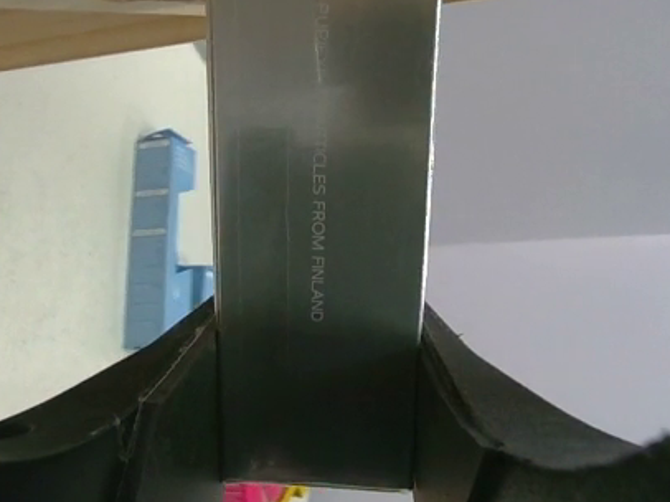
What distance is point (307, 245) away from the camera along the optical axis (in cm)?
11.6

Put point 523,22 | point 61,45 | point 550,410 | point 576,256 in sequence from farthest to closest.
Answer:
point 576,256 → point 523,22 → point 61,45 → point 550,410

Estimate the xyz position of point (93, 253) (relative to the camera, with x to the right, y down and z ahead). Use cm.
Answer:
(-16.4, 0.2, 44.1)

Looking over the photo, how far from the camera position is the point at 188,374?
104 mm

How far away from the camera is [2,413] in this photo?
14.03 inches

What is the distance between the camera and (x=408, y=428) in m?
0.12

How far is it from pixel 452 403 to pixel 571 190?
2.638 ft

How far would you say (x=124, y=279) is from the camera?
1.553ft

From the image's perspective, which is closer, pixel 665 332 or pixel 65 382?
pixel 65 382

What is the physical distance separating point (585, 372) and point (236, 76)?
2.813ft

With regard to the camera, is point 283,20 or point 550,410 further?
point 283,20

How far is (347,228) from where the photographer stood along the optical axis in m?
0.11

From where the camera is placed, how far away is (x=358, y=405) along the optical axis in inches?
4.84

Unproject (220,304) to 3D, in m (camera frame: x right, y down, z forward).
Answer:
(-0.021, 0.010, 0.120)

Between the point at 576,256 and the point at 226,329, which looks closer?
the point at 226,329

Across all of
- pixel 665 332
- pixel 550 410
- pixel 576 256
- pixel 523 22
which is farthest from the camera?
pixel 576 256

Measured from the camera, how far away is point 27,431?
0.07m

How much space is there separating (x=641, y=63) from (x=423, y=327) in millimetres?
613

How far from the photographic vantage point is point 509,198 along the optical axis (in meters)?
0.87

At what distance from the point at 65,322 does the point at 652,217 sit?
2.520ft

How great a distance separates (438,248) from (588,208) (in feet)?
0.76

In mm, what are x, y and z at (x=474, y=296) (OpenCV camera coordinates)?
(205, 67, 956)

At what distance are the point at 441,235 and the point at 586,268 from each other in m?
0.21
